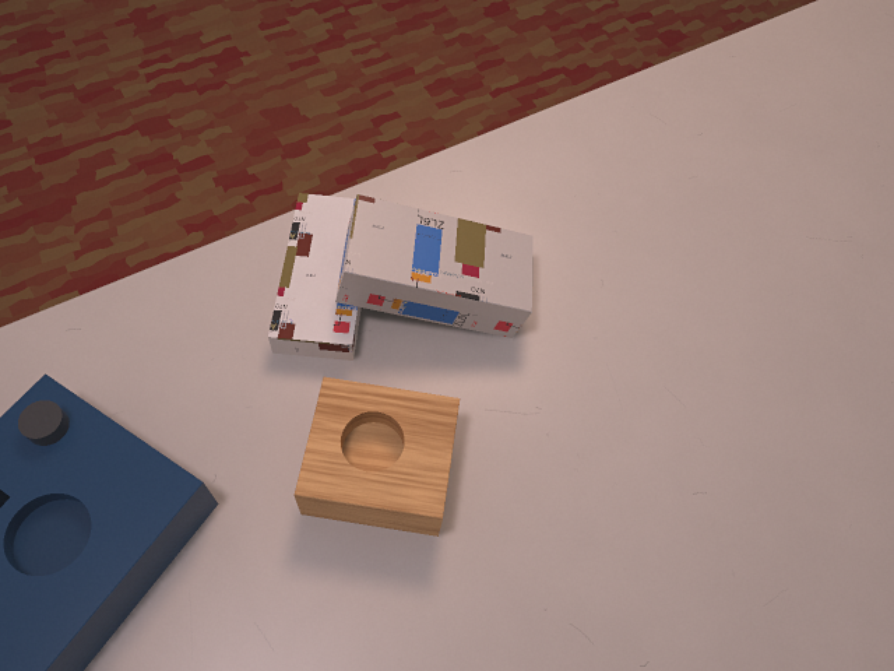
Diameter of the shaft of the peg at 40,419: 1 inch
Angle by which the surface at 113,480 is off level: 0 degrees
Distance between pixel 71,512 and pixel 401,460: 7 inches
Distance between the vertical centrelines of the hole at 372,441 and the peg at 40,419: 7 inches
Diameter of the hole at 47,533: 2 inches
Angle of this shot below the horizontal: 61 degrees
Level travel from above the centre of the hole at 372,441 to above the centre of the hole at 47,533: 7 inches
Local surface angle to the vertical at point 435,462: 90 degrees
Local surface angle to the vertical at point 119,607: 0 degrees
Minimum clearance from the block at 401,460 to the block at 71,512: 2 inches
